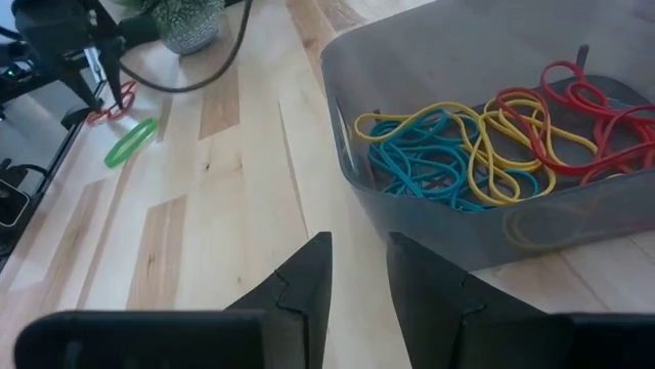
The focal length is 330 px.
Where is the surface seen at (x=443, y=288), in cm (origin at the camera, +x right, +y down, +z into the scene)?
(2.4, 2.1, 6.8)

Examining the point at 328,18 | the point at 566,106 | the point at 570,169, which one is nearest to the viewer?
the point at 570,169

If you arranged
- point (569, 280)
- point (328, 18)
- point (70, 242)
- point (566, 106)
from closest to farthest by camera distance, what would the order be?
point (569, 280) < point (566, 106) < point (70, 242) < point (328, 18)

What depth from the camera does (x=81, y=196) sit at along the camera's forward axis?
334 mm

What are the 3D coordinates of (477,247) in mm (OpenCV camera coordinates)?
(68, 27, 151)

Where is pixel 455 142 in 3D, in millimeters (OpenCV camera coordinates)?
(81, -28, 210)

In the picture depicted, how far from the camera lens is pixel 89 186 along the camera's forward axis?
0.34m

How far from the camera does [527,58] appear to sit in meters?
0.22

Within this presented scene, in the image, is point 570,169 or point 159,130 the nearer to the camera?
point 570,169

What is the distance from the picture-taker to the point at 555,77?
227mm

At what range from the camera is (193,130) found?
351mm

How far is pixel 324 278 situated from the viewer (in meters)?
0.08

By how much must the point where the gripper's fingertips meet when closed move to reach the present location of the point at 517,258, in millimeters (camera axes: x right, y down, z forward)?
(84, 17, 56)

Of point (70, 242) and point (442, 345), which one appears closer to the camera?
point (442, 345)

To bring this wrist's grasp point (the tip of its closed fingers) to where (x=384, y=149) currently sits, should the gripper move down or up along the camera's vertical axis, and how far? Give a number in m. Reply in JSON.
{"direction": "up", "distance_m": 0.043}

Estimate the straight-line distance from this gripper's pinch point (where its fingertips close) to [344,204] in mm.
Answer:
119

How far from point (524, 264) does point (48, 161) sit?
512mm

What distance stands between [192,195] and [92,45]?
240mm

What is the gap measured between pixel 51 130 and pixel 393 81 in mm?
509

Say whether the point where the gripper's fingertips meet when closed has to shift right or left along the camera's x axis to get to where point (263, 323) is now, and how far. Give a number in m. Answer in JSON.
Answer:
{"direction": "left", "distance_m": 0.018}

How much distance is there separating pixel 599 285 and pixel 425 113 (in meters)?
0.13

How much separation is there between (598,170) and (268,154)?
22.8cm

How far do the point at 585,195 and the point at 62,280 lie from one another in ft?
1.13

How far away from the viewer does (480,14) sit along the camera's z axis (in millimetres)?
201

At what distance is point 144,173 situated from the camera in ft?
1.07

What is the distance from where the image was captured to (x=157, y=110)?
412 millimetres

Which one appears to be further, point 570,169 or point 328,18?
point 328,18
